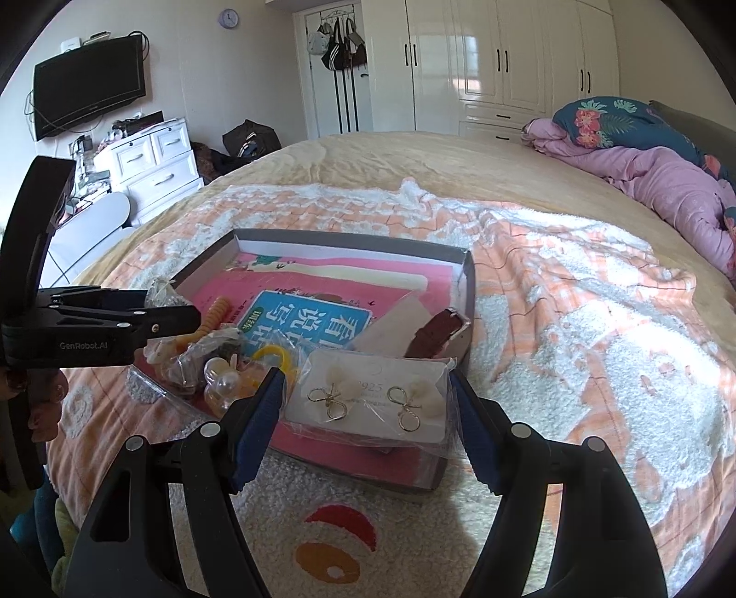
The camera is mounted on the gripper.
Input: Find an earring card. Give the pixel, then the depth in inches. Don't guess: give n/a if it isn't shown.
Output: x=368, y=398, 4in
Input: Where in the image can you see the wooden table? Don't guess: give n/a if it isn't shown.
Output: n/a
